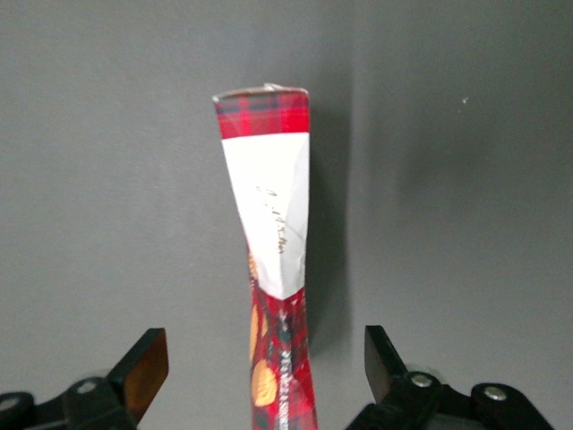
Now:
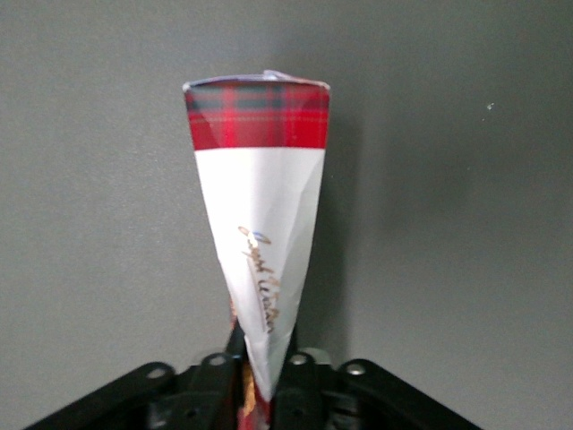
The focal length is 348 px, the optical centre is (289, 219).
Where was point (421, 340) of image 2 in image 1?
[412, 295]
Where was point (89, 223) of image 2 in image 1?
[146, 198]
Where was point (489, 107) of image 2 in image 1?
[464, 100]
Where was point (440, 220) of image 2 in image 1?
[426, 195]
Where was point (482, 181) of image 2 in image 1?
[461, 161]
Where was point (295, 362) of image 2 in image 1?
on the gripper
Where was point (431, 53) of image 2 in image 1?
[416, 57]
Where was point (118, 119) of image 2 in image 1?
[168, 116]
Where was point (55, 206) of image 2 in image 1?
[120, 185]
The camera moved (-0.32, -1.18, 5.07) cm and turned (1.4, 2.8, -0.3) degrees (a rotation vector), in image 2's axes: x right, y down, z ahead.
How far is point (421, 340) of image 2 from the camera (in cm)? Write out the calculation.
In image 1: (412, 295)
Lens distortion: small
Corrected for the turn = (412, 295) rotated by (-1.4, -2.8, 0.3) degrees = (393, 303)
Shift in y = 303 - 340 = -37 px
Pixels from centre = 303 - 219 = 84 px
Depth = (focal length · move down - pixels from centre · move ahead) / shift = (348 · (-1.18) - 84 · 5.07) / (-37) = (-410.64 - 425.88) / (-37) = -836.52 / (-37) = 22.6 cm
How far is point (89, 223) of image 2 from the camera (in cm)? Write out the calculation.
In image 1: (146, 198)
Lens distortion: small
Corrected for the turn = (146, 198) rotated by (-1.4, -2.8, 0.3) degrees = (126, 205)
Shift in x = 126 - 89 = 37 px
Pixels from centre = 126 - 289 = -163 px
Depth = (focal length · move right - pixels from centre · move ahead) / shift = (348 · (-0.32) - (-163) · 5.07) / 37 = (-111.36 - (-826.41)) / 37 = 715.05 / 37 = 19.3 cm
